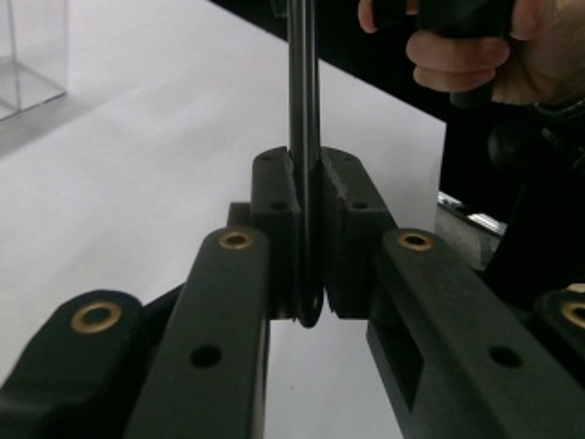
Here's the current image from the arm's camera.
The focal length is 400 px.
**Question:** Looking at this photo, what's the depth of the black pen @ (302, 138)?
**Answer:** 4.6 inches.

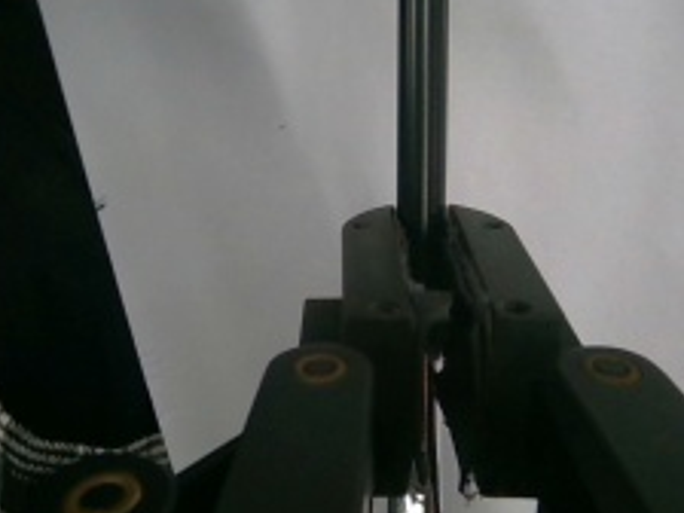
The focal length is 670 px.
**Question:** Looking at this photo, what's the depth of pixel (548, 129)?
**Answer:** 6.8 inches.

